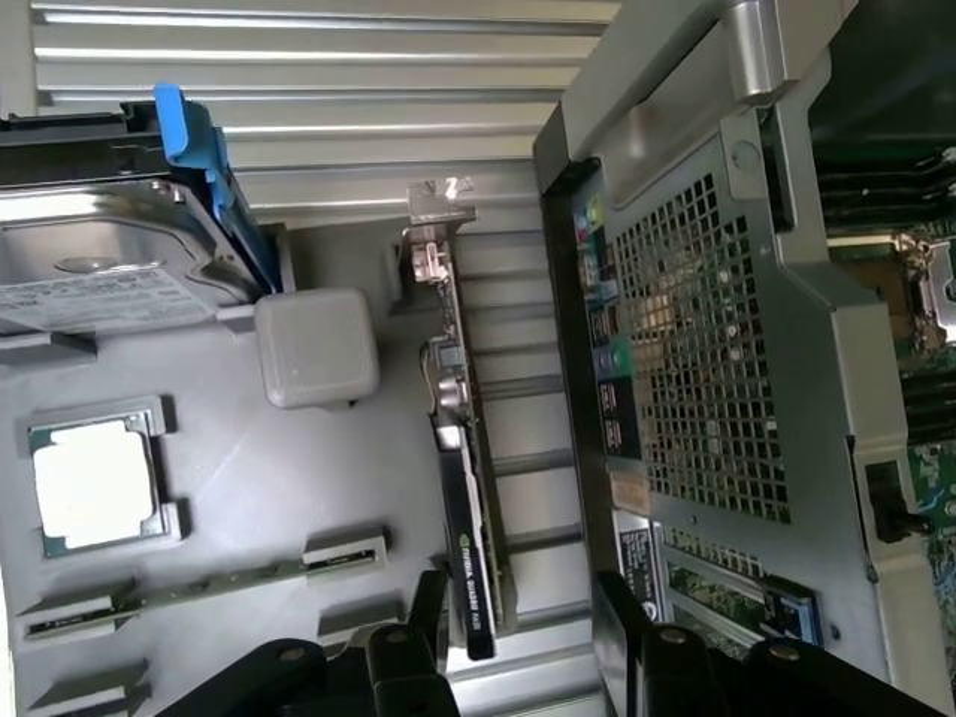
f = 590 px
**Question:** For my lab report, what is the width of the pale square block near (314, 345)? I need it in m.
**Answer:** Probably around 0.028 metres.

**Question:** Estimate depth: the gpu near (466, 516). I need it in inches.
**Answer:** Estimated at 8.3 inches.

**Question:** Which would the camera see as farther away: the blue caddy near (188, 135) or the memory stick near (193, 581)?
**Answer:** The more distant is the memory stick.

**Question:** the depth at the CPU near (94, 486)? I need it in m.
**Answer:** Approximately 0.248 metres.

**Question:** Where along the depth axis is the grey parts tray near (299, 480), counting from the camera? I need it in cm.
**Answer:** Close to 27.6 centimetres.

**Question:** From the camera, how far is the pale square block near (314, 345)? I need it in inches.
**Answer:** Estimated at 5.8 inches.

